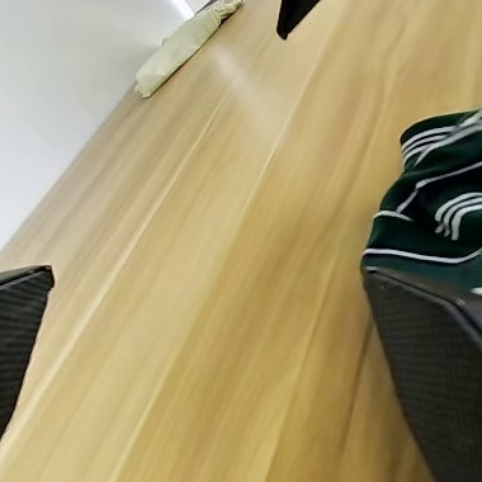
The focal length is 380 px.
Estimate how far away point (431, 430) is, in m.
0.069
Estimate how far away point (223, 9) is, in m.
0.639
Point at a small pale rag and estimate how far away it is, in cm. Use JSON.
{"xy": [183, 36], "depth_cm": 65.8}
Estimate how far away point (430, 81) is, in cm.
21.3
